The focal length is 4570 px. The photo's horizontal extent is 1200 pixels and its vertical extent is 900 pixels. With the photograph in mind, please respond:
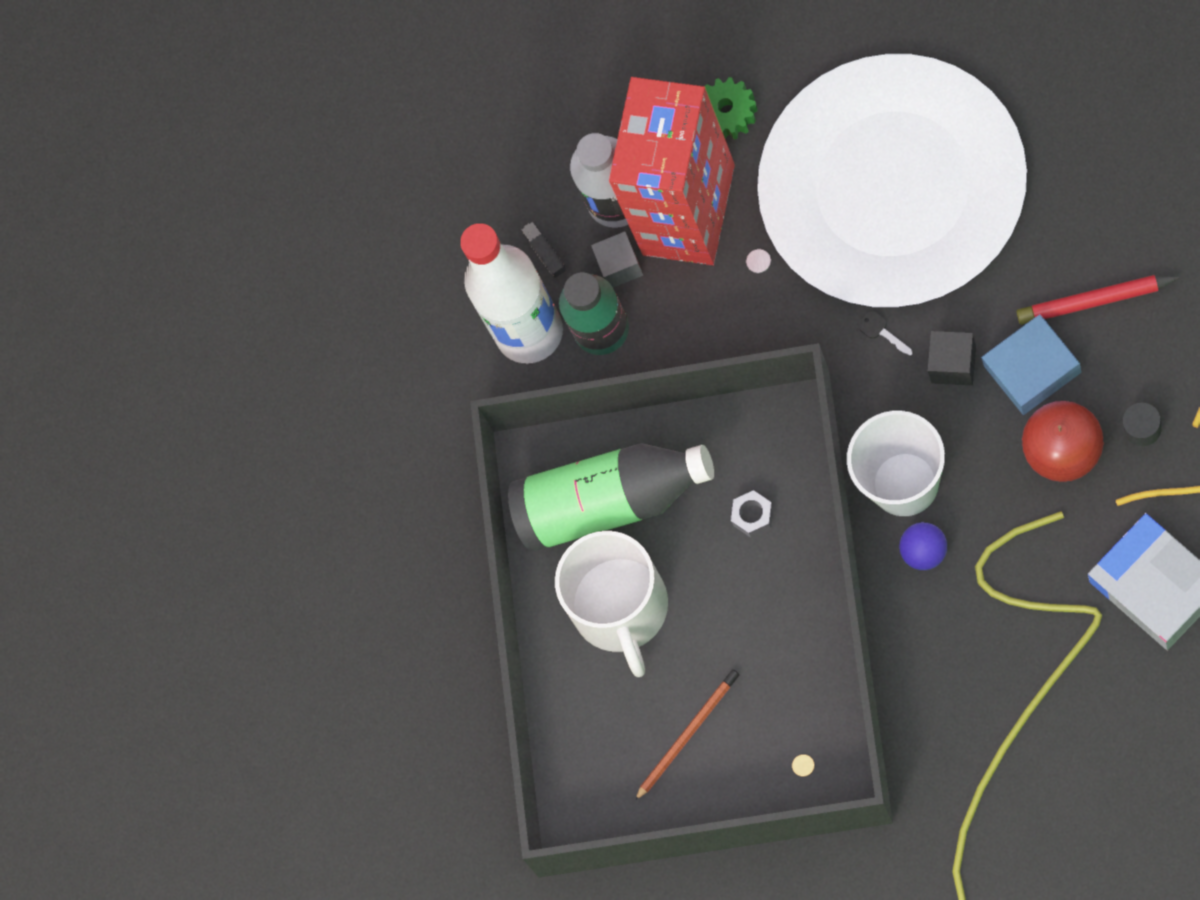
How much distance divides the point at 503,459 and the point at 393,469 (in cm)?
9.7

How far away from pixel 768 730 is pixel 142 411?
2.070 feet

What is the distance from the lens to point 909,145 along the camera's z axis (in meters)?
3.951

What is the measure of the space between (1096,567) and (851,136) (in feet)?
1.484

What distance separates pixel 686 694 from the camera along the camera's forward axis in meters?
3.840

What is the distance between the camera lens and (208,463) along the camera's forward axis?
3976mm

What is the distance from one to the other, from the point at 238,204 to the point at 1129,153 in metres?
0.785

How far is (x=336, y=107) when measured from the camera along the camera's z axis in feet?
13.305

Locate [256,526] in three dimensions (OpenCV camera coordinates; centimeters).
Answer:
(-29.7, 6.6, 395.1)

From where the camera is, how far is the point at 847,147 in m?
3.960

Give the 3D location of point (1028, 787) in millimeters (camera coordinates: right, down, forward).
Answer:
(354, 279, 3772)

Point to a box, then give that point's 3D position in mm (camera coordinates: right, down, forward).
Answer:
(672, 170), at (60, -232, 3783)

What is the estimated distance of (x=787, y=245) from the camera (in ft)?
12.903

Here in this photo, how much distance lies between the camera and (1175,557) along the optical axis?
378.0 centimetres

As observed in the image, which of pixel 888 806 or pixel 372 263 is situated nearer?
pixel 888 806

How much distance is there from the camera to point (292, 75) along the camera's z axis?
4072 mm
